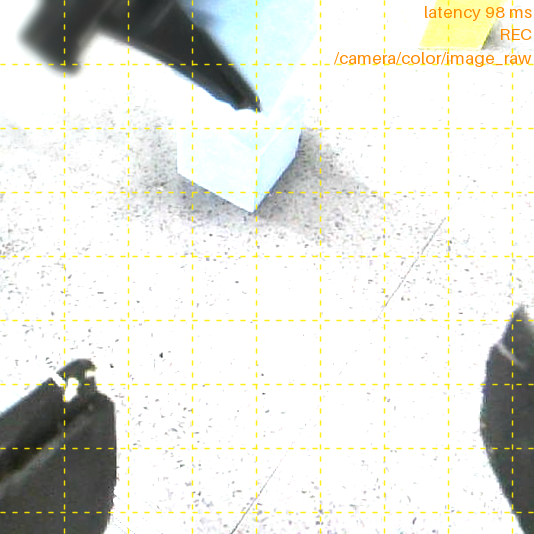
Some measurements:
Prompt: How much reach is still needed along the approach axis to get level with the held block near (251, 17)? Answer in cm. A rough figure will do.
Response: 18 centimeters

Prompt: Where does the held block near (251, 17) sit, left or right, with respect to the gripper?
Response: left

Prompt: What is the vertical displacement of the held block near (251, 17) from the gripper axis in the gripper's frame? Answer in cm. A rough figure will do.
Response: up 7 centimeters

